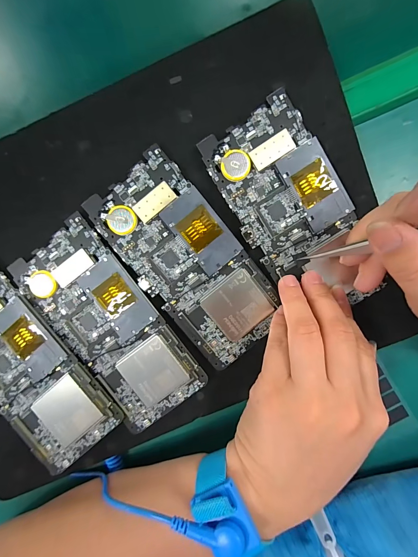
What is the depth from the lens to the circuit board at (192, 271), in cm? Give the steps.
Edges: (123, 180), (254, 343)
Actual size across the view ≈ 15.1 cm
Size in pixels = √((254 - 123)² + (343 - 180)²) = 209 px
Focal length ≈ 280 px
Distance = focal length × actual size / size in pixels = 280 × 15.1 / 209 = 20.2 cm
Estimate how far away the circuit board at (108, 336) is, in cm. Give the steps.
Edges: (48, 244), (176, 407)
Actual size across the view ≈ 15.2 cm
Size in pixels = √((176 - 48)² + (407 - 244)²) = 207 px
Distance = focal length × actual size / size in pixels = 280 × 15.2 / 207 = 20.6 cm
